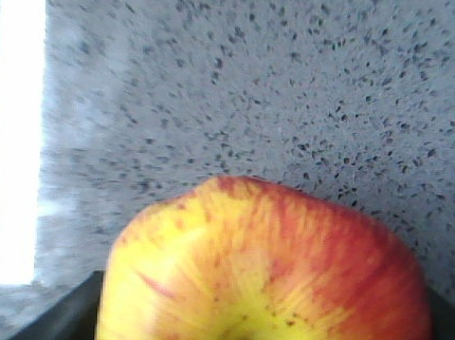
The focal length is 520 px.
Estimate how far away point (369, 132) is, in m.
0.171
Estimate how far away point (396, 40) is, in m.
0.170
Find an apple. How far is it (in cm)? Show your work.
Location: (264, 326)
Opposite edges: (98, 313), (429, 313)
Size in the image = 429 - 98 = 331 px
Physical size ≈ 5.9 cm
Distance = focal length · physical size / size in the image = 520 · 5.9 / 331 = 9.3 cm
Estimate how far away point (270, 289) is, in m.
0.093
